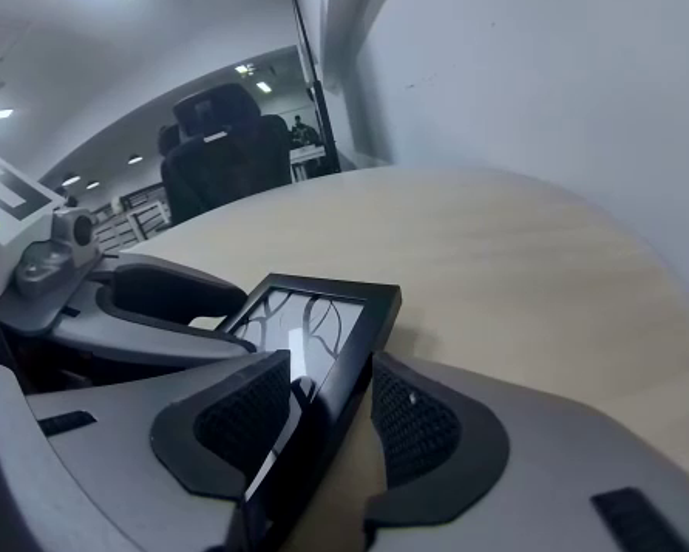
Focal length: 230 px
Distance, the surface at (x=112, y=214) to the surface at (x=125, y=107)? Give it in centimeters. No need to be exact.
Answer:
Approximately 168 cm.
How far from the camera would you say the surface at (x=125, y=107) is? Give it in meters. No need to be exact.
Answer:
Approximately 1.92 m.
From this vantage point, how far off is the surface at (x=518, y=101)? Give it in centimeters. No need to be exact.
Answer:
Approximately 28 cm.
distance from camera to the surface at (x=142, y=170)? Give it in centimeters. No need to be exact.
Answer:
Approximately 265 cm.
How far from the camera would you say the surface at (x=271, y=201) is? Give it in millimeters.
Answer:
Approximately 586 mm.
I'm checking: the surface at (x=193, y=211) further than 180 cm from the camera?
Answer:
No.
